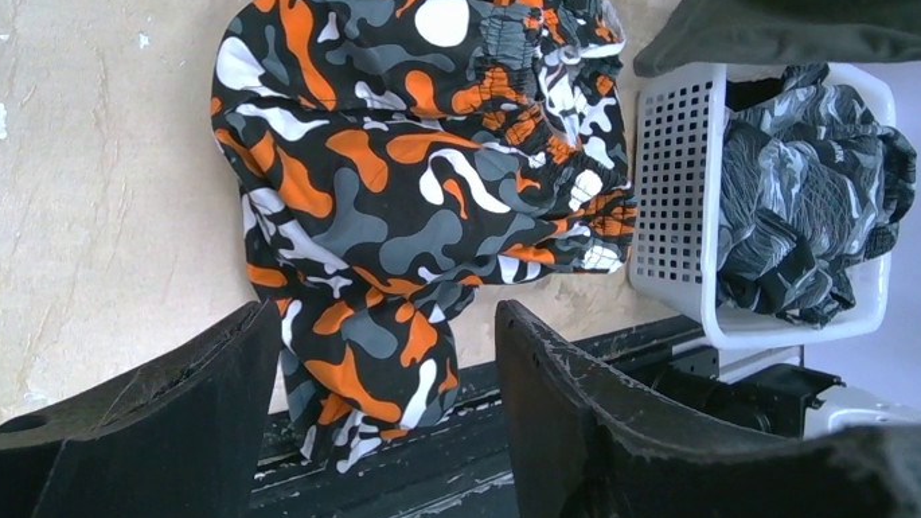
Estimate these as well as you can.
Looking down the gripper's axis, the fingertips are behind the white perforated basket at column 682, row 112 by 30.8 cm.
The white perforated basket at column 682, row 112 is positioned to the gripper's right.
